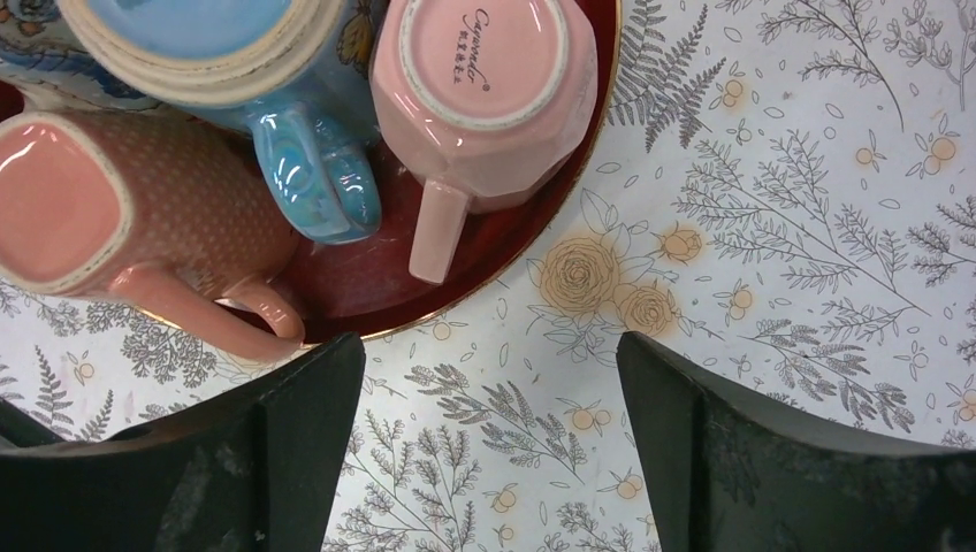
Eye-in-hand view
> If a person has spotted the blue mug located at column 259, row 63, is looking leftward in the picture the right advice for finding the pink faceted mug located at column 482, row 79?
no
> If a tracker's offset is estimated x minus true x (rightward positive), and it put the estimate on the blue mug located at column 259, row 63 when the truth was the pink faceted mug located at column 482, row 79, is the offset negative or positive?
negative
